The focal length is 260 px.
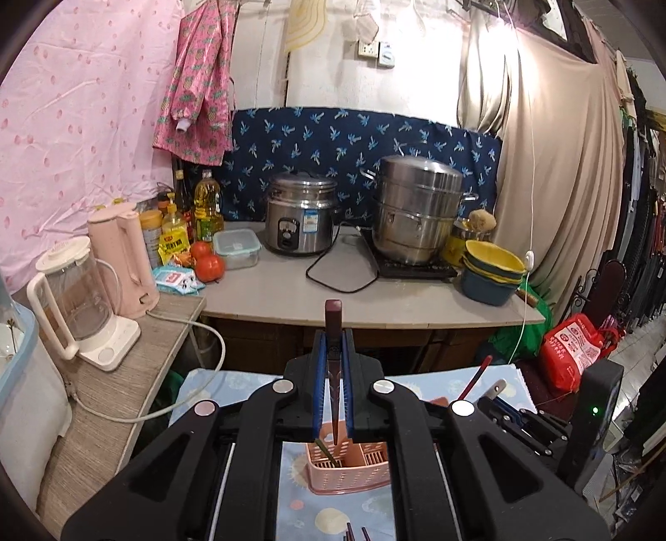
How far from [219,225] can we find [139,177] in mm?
384

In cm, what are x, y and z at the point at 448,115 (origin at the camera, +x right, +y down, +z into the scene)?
(55.6, -74.9, 98.2)

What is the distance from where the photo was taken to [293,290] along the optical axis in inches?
27.35

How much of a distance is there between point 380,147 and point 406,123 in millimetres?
158

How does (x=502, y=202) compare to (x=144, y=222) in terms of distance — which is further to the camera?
(x=502, y=202)

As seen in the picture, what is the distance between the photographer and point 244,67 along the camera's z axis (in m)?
0.832

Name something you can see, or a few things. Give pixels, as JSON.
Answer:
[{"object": "green chopstick", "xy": [327, 454]}, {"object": "blender", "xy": [79, 300]}, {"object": "dark maroon chopstick", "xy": [333, 316]}, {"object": "pink slotted utensil basket", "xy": [348, 466]}]

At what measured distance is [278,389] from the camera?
0.074 metres

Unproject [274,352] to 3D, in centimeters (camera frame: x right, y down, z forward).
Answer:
(-19.2, 27.0, 79.9)

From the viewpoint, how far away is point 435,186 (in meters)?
0.657

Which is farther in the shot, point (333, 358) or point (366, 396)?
point (333, 358)

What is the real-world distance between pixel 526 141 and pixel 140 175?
1532 mm

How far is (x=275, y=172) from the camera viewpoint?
1.003 m

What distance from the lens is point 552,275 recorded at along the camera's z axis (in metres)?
0.981

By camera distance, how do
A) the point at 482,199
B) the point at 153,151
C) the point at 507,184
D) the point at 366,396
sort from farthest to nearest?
1. the point at 482,199
2. the point at 507,184
3. the point at 153,151
4. the point at 366,396

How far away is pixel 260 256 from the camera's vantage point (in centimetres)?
85.4

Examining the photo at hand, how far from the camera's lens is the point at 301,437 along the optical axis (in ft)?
0.210

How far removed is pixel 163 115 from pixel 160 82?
0.593 feet
